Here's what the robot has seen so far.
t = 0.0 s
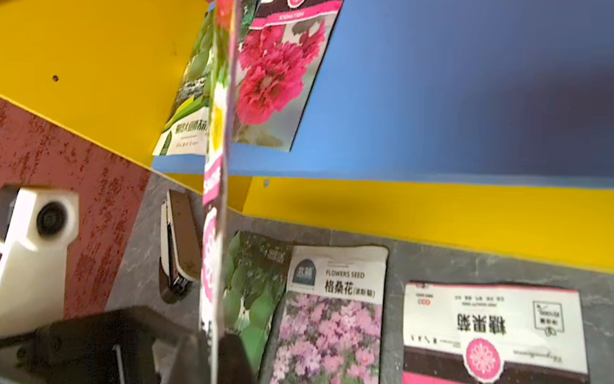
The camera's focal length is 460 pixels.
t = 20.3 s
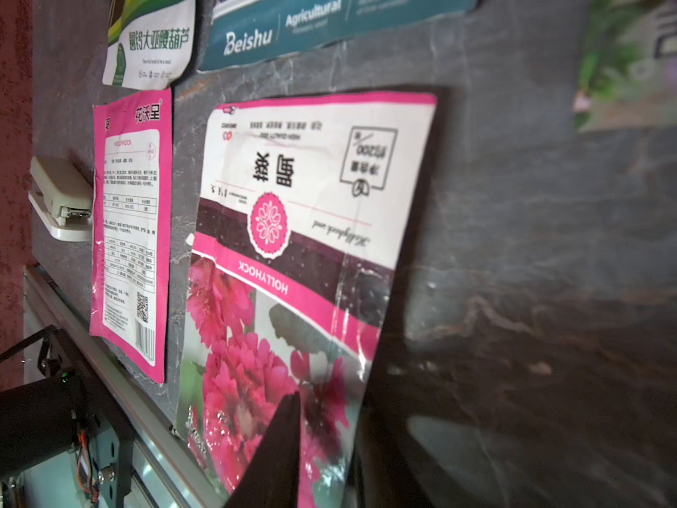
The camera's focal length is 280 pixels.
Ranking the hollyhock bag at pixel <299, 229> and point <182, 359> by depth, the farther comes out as point <182, 359>.
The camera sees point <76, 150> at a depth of 26 cm.
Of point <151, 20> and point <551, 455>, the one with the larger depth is point <151, 20>.
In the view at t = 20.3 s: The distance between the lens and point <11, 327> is 42 cm.
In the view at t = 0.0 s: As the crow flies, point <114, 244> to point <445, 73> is 73 cm.
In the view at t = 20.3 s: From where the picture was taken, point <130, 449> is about 21 cm away.
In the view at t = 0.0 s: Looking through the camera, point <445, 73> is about 26 cm away.
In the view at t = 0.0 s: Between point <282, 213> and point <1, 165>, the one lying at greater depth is point <1, 165>.
